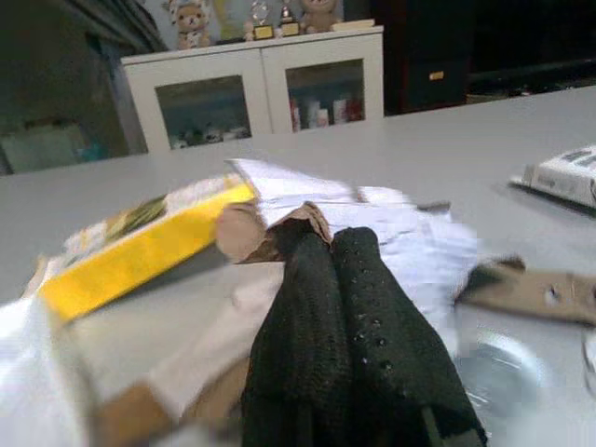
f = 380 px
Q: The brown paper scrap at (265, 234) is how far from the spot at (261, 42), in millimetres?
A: 1056 millimetres
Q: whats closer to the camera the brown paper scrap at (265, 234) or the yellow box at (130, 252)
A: The brown paper scrap
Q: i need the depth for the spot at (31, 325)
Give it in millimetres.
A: 222 millimetres
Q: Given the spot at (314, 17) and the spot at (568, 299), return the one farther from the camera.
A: The spot at (314, 17)
